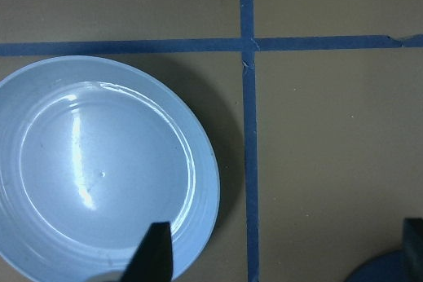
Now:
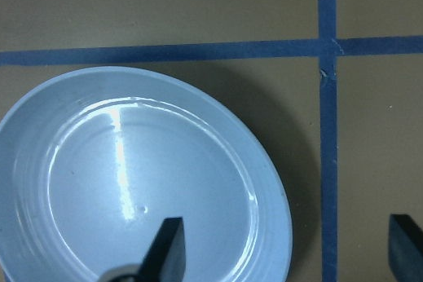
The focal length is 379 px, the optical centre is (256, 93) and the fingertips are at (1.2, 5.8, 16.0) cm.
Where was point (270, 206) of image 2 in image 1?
[204, 168]
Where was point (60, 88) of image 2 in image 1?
[33, 74]
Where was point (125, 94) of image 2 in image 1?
[88, 79]
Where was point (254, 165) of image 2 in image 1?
[192, 136]
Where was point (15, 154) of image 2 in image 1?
out of view
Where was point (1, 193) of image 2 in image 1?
out of view
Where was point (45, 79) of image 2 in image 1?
[20, 66]
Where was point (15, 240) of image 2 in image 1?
out of view
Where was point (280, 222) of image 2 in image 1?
[212, 180]
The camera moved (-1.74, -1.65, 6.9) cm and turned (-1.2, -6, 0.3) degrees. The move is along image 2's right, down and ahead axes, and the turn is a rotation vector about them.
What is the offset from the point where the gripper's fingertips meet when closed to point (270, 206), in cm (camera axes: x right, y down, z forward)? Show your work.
Same point in image 1: (204, 168)
Lens distortion: small
With the camera's turn undone = (204, 168) rotated by (1.2, 6, -0.3) degrees = (244, 159)
Parallax in y = 159 - 206 = -47 px
Pixels from centre = 159 - 93 = 66 px
Depth = (focal length * move down - pixels from centre * move ahead) / parallax = (379 * (-1.65) - 66 * 6.9) / (-47) = (-625.35 - 455.4) / (-47) = -1080.75 / (-47) = 23.0 cm
Right of the camera = (x - centre x) * depth / focal length = (270 - 256) * 23.0 / 379 = 0.8 cm
Down from the camera = (y - centre y) * depth / focal length = (206 - 93) * 23.0 / 379 = 6.9 cm
Offset = (right, down, depth) - fingertips = (0.8, 6.9, 23.0) - (1.2, 5.8, 16.0) = (-0.4, 1.1, 7.0) cm
Between the fingers? no
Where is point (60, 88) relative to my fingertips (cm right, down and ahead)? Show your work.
Same point in image 1: (33, 74)
Lens distortion: small
With the camera's turn undone = (33, 74) rotated by (1.2, 6, -0.3) degrees = (83, 68)
Parallax in x = 83 - 60 = 23 px
Pixels from centre = 83 - 256 = -173 px
Depth = (focal length * move right - pixels from centre * move ahead) / parallax = (379 * (-1.74) - (-173) * 6.9) / 23 = (-659.46 - (-1193.7)) / 23 = 534.24 / 23 = 23.2 cm
Right of the camera = (x - centre x) * depth / focal length = (60 - 256) * 23.2 / 379 = -12.0 cm
Down from the camera = (y - centre y) * depth / focal length = (88 - 93) * 23.2 / 379 = -0.3 cm
Offset = (right, down, depth) - fingertips = (-12.0, -0.3, 23.2) - (1.2, 5.8, 16.0) = (-13.2, -6.1, 7.2) cm
Between the fingers? no
